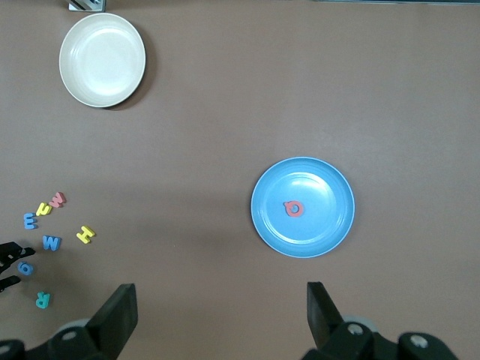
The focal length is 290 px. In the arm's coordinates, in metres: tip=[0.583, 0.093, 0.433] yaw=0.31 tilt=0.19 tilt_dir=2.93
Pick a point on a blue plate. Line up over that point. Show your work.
Blue plate: pixel (302, 198)
Where the gripper would land: (269, 205)
Offset right in the picture ≈ 0.066 m
Offset up in the picture ≈ 0.015 m
Picture right, in the arm's axes = (cos(yaw), sin(yaw)) = (cos(0.31), sin(0.31)) = (0.952, 0.305)
Picture up, in the arm's axes = (-sin(yaw), cos(yaw)) = (-0.305, 0.952)
Move = offset right × picture right + offset up × picture up = 0.066 × (0.952, 0.305) + 0.015 × (-0.305, 0.952) = (0.058, 0.034) m
Target = tip + move = (0.583, 0.093) + (0.058, 0.034) = (0.641, 0.127) m
Distance to move = √(0.058² + 0.034²) = 0.067 m
Lined up already (within 0.02 m)? 0.067 ≥ 0.02, so no
